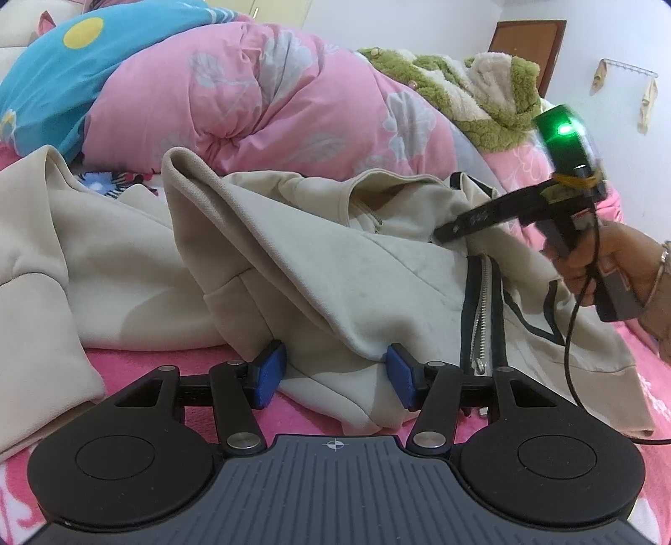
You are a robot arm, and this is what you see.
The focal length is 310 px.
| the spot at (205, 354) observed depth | 145 mm |
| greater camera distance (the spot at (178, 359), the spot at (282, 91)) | the spot at (282, 91) |
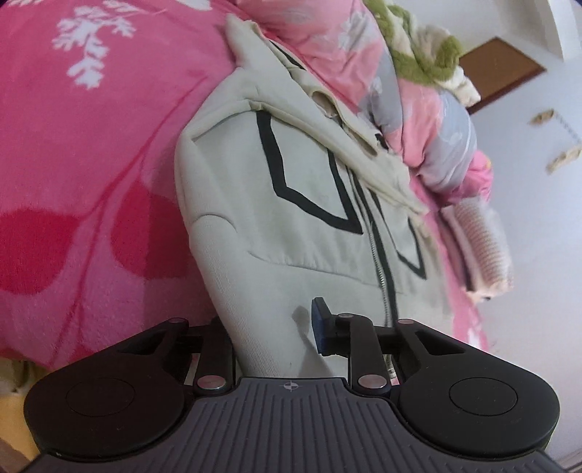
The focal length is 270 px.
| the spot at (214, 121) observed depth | 171 mm |
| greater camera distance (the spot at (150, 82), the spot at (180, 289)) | the spot at (150, 82) |
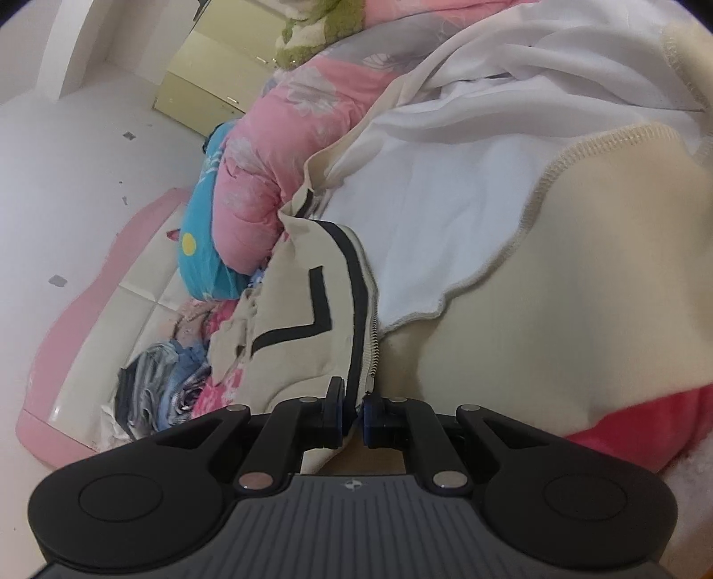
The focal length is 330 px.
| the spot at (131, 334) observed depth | 1048 mm |
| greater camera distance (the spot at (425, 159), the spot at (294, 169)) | the spot at (294, 169) |
